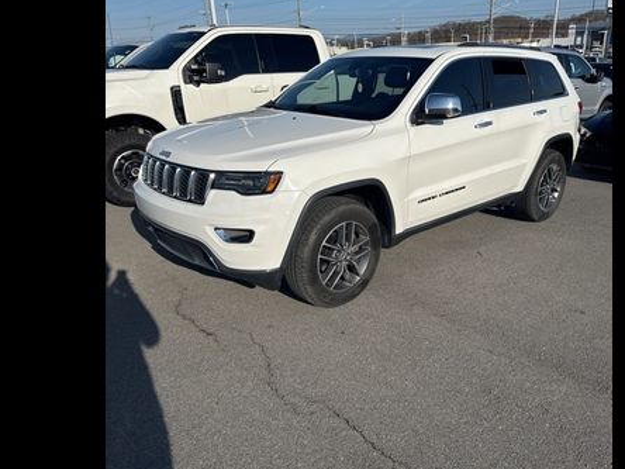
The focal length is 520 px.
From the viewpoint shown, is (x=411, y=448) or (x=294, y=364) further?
(x=294, y=364)

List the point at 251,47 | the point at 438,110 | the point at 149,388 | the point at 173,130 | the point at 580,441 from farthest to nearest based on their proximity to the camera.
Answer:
the point at 251,47, the point at 173,130, the point at 438,110, the point at 149,388, the point at 580,441

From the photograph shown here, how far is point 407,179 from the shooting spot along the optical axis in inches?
158

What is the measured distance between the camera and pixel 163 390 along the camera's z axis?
311 centimetres

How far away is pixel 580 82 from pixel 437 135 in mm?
9152

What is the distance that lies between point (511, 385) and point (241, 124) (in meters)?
2.86

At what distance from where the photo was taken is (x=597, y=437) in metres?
2.47

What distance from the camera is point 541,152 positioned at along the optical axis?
5.33m

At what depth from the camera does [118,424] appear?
2848 millimetres

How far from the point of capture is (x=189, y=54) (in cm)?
702

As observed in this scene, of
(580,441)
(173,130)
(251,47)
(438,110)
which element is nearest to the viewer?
(580,441)

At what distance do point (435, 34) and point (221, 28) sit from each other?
1981 inches

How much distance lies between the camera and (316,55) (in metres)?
7.94

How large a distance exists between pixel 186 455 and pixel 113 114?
4.91 metres

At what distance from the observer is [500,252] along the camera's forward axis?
16.2ft

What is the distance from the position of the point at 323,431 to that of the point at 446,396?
0.74 m

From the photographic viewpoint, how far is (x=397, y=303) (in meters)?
3.99

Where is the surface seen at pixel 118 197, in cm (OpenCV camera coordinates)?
(-238, -45, 667)

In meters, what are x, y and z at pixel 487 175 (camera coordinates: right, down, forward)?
(1.63, -0.55, 4.73)

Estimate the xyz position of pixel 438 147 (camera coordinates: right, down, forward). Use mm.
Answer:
(1024, -710, 4165)

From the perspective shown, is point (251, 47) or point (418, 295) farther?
point (251, 47)

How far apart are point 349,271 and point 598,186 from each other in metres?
5.50
